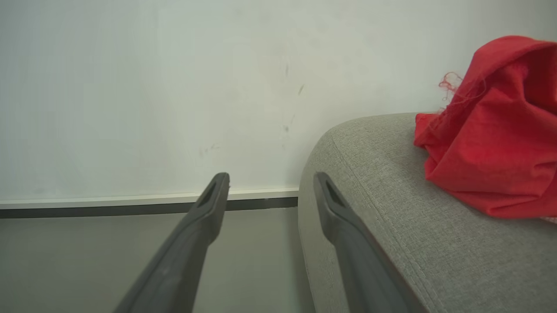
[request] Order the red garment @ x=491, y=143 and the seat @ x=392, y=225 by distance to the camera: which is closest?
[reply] I'd say the red garment.
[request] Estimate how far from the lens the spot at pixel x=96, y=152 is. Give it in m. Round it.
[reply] 0.49 m from the camera.
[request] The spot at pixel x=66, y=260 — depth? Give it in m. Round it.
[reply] 0.48 m or so.
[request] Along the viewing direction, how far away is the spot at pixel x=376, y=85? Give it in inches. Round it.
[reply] Looks like 17 in.
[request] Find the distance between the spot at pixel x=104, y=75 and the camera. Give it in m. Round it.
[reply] 0.40 m from the camera.
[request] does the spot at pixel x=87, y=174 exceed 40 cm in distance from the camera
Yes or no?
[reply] yes
